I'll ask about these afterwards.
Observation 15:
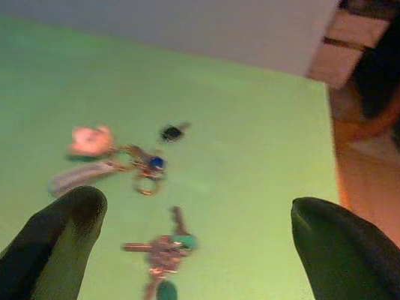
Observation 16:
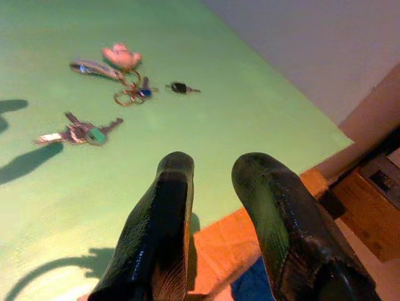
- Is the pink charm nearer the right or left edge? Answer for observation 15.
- left
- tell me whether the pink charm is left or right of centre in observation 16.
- left
